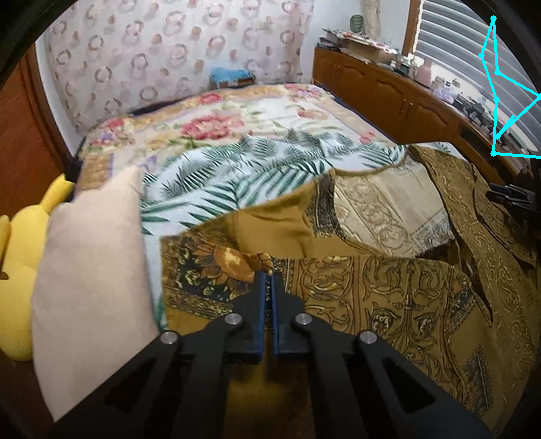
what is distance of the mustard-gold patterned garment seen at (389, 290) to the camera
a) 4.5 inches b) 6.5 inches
a)
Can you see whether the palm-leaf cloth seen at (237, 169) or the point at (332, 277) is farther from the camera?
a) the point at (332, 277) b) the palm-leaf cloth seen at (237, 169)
b)
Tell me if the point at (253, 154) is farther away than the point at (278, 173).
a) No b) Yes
b)
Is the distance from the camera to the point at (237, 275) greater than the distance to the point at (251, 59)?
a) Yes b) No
b)
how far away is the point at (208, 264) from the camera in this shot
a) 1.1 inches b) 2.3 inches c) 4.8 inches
c)
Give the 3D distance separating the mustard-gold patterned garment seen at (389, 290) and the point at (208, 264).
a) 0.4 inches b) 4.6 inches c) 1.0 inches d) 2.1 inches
b)
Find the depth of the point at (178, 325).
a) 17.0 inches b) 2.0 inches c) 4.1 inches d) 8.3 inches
c)
